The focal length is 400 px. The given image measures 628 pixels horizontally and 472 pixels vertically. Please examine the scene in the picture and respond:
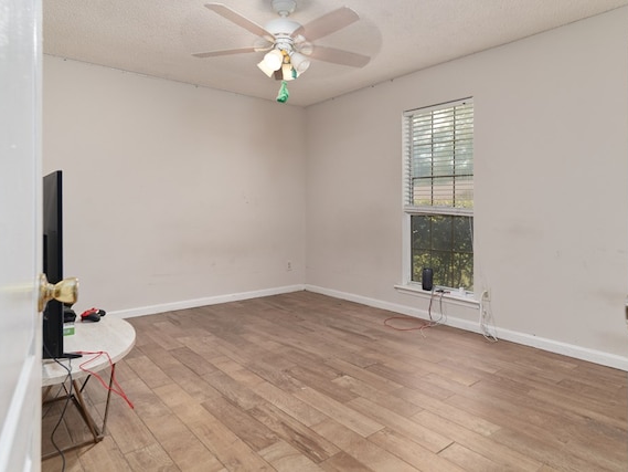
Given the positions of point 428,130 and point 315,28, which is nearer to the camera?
point 315,28

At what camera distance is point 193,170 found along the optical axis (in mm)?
4679

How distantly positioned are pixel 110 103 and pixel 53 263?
3.10 metres

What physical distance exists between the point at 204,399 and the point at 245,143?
343 cm

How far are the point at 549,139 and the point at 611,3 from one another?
0.97m

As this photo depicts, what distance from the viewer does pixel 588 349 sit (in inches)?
118

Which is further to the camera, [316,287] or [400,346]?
[316,287]

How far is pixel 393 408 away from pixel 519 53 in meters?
3.03

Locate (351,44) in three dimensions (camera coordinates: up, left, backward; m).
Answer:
(1.66, -0.33, -3.44)

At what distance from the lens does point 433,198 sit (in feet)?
13.5

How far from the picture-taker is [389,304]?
4.53 m

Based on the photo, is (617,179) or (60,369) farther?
(617,179)

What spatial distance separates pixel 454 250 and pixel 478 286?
45 cm

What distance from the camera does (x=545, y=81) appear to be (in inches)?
125

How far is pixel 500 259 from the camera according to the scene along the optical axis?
3531 mm

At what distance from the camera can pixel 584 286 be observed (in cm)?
303

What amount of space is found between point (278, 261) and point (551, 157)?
11.4ft

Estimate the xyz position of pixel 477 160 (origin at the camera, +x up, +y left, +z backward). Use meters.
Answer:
(0.70, -1.51, -3.65)

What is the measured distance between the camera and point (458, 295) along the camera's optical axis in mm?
3844

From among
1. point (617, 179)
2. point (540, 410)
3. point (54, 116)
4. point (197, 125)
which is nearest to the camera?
point (540, 410)

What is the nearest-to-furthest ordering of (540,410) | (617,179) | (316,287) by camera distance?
(540,410) → (617,179) → (316,287)

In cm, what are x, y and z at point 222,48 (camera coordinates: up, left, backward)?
(166, 81, -353)

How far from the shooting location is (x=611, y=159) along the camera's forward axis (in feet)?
9.35
